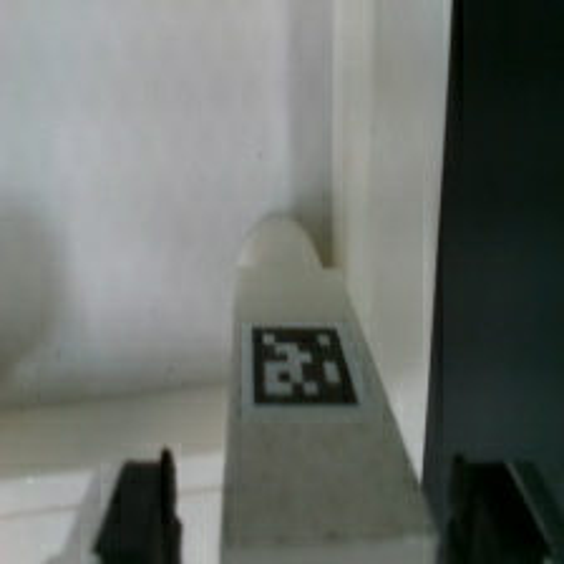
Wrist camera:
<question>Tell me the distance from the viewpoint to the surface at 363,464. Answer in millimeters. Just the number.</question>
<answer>70</answer>
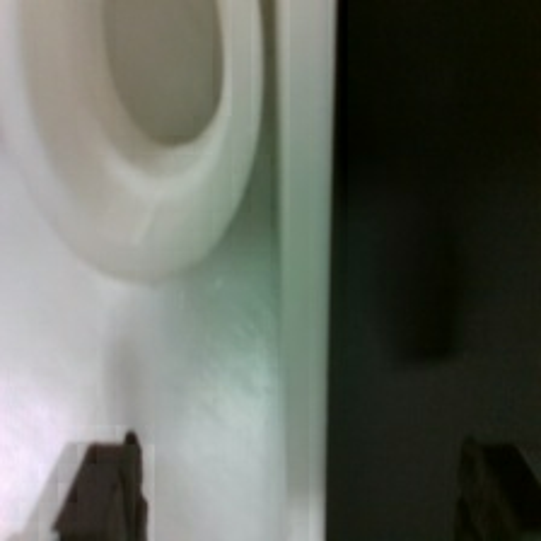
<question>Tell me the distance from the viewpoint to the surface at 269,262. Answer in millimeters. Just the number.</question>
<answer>89</answer>
